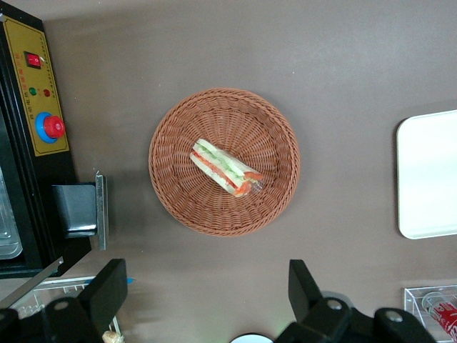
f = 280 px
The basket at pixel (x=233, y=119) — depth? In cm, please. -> ~55.2 cm
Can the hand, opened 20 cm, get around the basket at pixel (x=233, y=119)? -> No
